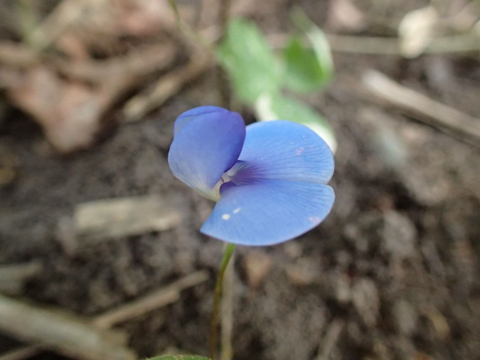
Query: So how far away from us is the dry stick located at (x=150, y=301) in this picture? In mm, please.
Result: I'd say 87 mm.
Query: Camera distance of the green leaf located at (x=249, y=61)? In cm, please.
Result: 11.0 cm.
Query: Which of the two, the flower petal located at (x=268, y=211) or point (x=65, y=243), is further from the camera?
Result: Point (x=65, y=243), by depth.
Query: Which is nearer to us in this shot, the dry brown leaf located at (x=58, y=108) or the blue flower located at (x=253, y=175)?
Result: The nearer one is the blue flower.
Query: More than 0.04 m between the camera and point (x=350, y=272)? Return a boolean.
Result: true
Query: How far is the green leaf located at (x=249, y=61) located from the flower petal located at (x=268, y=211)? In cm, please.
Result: Roughly 5.9 cm.
